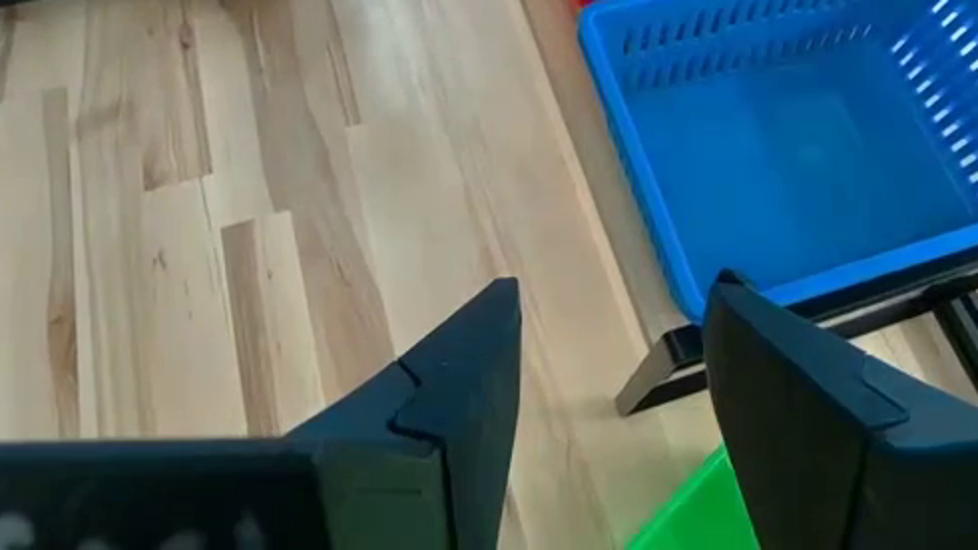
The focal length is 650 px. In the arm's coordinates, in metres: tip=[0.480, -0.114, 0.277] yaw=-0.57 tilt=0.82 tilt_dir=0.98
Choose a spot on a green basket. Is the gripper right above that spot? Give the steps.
Green basket: pixel (700, 521)
Going straight down, the gripper lands at: (572, 448)
Gap right in the image ≈ 0.069 m
Gap up in the image ≈ -0.038 m
Image right, in the arm's axes = (cos(yaw), sin(yaw)) = (cos(-0.57), sin(-0.57)) = (0.842, -0.540)
Image up, in the arm's axes = (-sin(yaw), cos(yaw)) = (0.540, 0.842)
Move = gap right · image right + gap up · image up = 0.069 · (0.842, -0.540) + (-0.038) · (0.540, 0.842) = (0.038, -0.069) m
New position = tip + move = (0.480, -0.114) + (0.038, -0.069) = (0.518, -0.183) m
Length of the move = √(0.038² + (-0.069)²) = 0.079 m
Lined up (within 0.02 m)? 0.079 ≥ 0.02, so no
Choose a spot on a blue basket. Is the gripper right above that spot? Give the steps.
Blue basket: pixel (859, 128)
Going straight down, the gripper lands at: (572, 448)
Gap right in the image ≈ 0.184 m
Gap up in the image ≈ 0.187 m
Image right, in the arm's axes = (cos(yaw), sin(yaw)) = (cos(-0.57), sin(-0.57)) = (0.842, -0.540)
Image up, in the arm's axes = (-sin(yaw), cos(yaw)) = (0.540, 0.842)
Move = gap right · image right + gap up · image up = 0.184 · (0.842, -0.540) + 0.187 · (0.540, 0.842) = (0.256, 0.058) m
New position = tip + move = (0.480, -0.114) + (0.256, 0.058) = (0.736, -0.056) m
Length of the move = √(0.256² + 0.058²) = 0.262 m
Lined up (within 0.02 m)? 0.262 ≥ 0.02, so no
